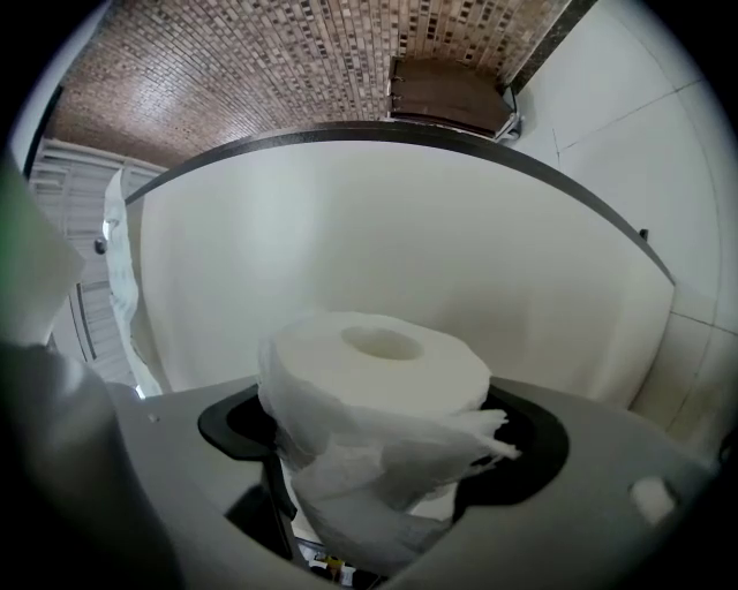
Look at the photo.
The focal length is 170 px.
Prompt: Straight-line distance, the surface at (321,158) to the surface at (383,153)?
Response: Around 5.2 centimetres, point to point.

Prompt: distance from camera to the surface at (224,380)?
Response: About 18.2 centimetres.

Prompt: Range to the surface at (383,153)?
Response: The surface at (383,153) sits about 11.8 centimetres away.

